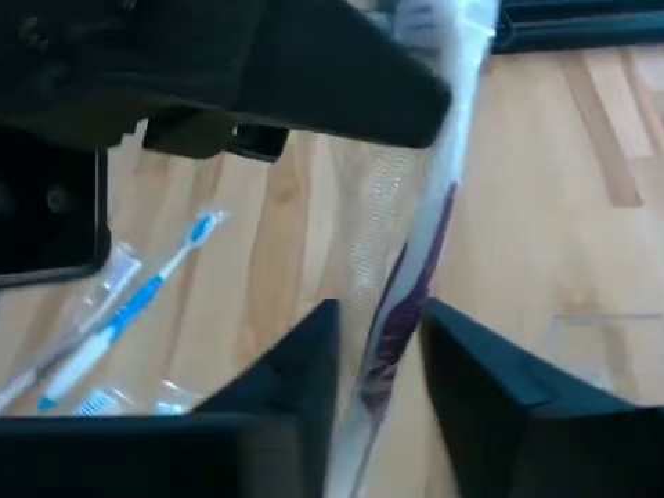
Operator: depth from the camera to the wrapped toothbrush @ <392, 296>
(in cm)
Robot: Looks like 9.0cm.
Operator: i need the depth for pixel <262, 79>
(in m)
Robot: Approximately 0.080m.
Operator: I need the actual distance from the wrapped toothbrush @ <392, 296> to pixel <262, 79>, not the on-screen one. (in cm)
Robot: I'd say 4.8cm.
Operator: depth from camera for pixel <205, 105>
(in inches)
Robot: It's 3.2in away.
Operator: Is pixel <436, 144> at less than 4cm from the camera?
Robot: No.
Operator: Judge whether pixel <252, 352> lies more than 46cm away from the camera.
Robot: No.
